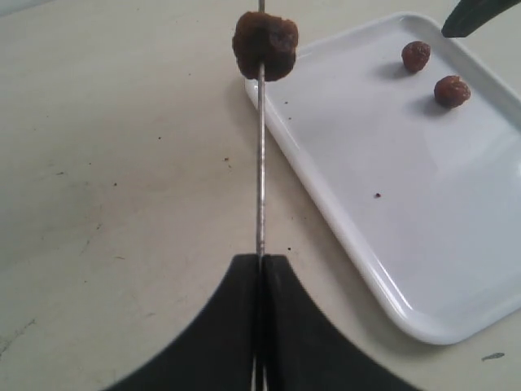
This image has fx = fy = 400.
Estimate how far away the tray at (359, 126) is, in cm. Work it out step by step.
Actual size ~ 25.7 cm
Edge pixels: (342, 33), (516, 309)
Apparent size = sqrt((516 - 342)**2 + (309 - 33)**2) = 326 px
Distance = focal length * actual size / apparent size = 400 * 25.7 / 326 = 31.5 cm
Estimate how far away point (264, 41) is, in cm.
12.4
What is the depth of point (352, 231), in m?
0.27
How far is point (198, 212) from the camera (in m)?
0.29
